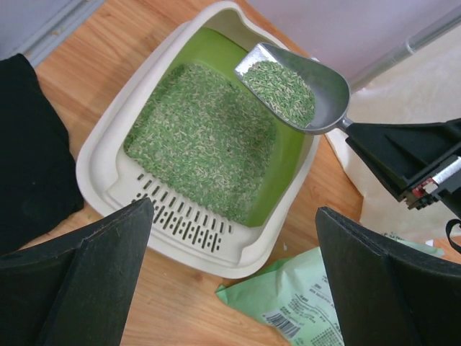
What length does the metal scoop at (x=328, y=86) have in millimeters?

138 millimeters.

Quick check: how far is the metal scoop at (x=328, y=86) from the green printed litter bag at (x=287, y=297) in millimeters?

277 millimeters.

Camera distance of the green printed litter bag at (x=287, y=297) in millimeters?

382 millimeters.

